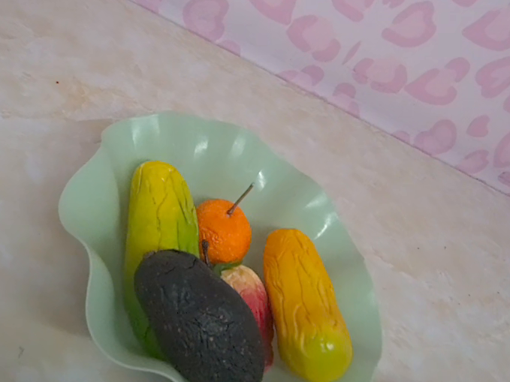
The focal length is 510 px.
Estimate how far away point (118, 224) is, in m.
0.339
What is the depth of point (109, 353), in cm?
24.9
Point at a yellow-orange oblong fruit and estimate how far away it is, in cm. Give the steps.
Position in the image: (314, 342)
Edges: (272, 316), (334, 296)
Size in the image = sqrt((334 - 272)^2 + (316 - 296)^2) = 65 px
True size ≈ 4.1 cm
Depth = focal length * true size / size in the image = 510 * 4.1 / 65 = 32.2 cm
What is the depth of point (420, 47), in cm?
65.9
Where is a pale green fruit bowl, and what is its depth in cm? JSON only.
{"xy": [218, 154], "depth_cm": 40.8}
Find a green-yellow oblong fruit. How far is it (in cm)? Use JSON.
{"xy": [158, 208], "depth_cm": 33.8}
